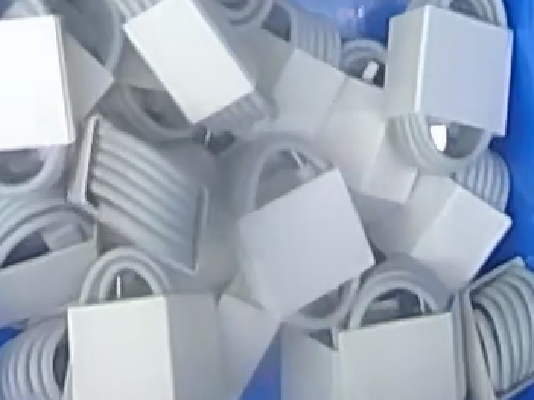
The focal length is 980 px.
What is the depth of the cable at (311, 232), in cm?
31.2
